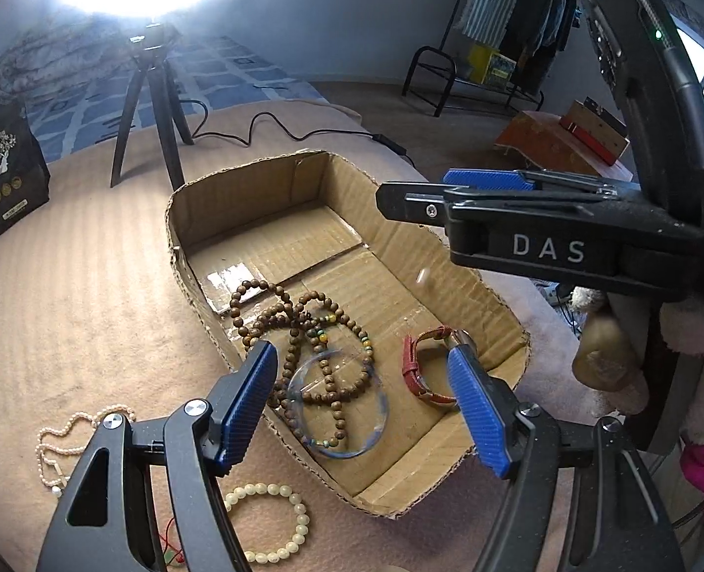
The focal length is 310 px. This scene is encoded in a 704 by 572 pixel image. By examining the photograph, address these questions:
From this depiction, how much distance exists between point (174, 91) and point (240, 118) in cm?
16.1

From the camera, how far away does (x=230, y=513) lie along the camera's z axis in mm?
140

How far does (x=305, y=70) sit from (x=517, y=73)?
5.120ft

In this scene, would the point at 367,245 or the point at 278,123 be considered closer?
the point at 367,245

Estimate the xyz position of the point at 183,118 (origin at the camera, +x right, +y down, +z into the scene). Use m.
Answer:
(-0.223, -0.214, 0.309)

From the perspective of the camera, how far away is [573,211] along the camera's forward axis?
63 millimetres

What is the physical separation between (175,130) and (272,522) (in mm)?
495

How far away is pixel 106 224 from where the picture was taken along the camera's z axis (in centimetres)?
24.1

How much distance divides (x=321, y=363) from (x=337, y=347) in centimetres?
2.0

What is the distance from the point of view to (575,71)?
5.370 feet

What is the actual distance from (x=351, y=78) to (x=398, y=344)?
1.909 meters

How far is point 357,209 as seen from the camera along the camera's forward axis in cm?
28.0

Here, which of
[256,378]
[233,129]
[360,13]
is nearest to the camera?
[256,378]

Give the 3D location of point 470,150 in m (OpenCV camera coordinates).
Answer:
(0.580, -0.660, 1.311)

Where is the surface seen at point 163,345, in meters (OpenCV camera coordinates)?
(-0.141, 0.046, 0.193)

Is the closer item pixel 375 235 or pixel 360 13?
pixel 375 235

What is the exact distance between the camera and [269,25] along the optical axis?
1071mm

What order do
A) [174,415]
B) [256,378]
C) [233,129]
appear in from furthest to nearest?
[233,129] > [256,378] > [174,415]

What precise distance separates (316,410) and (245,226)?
176 mm

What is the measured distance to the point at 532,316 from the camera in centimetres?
29.4

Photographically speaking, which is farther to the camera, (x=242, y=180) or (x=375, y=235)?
(x=375, y=235)

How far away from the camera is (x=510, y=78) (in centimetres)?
166.9

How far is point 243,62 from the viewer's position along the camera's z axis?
0.684m
